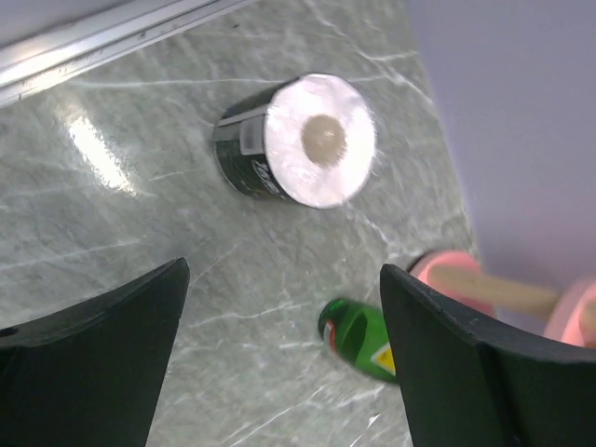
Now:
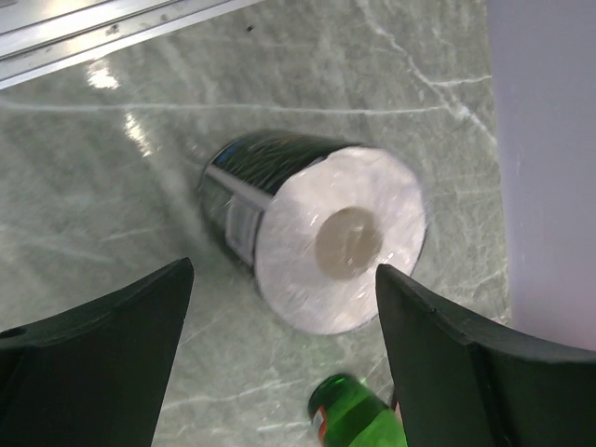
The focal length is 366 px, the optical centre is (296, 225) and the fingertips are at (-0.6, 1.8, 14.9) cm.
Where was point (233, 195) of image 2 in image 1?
[241, 122]
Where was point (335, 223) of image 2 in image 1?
[313, 126]
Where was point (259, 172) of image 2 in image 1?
[257, 101]
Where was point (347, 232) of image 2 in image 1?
[322, 132]
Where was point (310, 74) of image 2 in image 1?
[281, 55]
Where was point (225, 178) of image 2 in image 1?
[233, 118]
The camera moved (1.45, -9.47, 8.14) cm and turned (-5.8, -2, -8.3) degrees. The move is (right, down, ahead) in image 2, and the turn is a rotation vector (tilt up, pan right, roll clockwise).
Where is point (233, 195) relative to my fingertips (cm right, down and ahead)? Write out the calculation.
In image 1: (241, 122)
Lens distortion: small
Corrected for the turn = (241, 122) rotated by (5.8, 2, 8.3) degrees = (271, 75)
Shift in y = 75 - 195 = -120 px
Pixels from centre = 75 - 225 = -150 px
Depth = (focal length * move down - pixels from centre * move ahead) / shift = (366 * (-9.47) - (-150) * 8.14) / (-120) = (-3466.02 - (-1221)) / (-120) = -2245.02 / (-120) = 18.7 cm
Right of the camera = (x - centre x) * depth / focal length = (233 - 296) * 18.7 / 366 = -3.2 cm
Down from the camera = (y - centre y) * depth / focal length = (195 - 225) * 18.7 / 366 = -1.5 cm
From the fingertips = (right, down, depth) - fingertips = (-3.2, -1.5, 18.7) - (-0.6, 1.8, 14.9) = (-2.6, -3.3, 3.8) cm
Between the fingers? no
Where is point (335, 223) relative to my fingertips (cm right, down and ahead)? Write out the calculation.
In image 1: (313, 126)
Lens distortion: small
Corrected for the turn = (313, 126) rotated by (5.8, 2, 8.3) degrees = (344, 89)
Shift in y = 89 - 223 = -134 px
Pixels from centre = 89 - 225 = -136 px
Depth = (focal length * move down - pixels from centre * move ahead) / shift = (366 * (-9.47) - (-136) * 8.14) / (-134) = (-3466.02 - (-1107.04)) / (-134) = -2358.98 / (-134) = 17.6 cm
Right of the camera = (x - centre x) * depth / focal length = (335 - 296) * 17.6 / 366 = 1.9 cm
Down from the camera = (y - centre y) * depth / focal length = (223 - 225) * 17.6 / 366 = -0.1 cm
From the fingertips = (right, down, depth) - fingertips = (1.9, -0.1, 17.6) - (-0.6, 1.8, 14.9) = (2.5, -1.9, 2.7) cm
Between the fingers? no
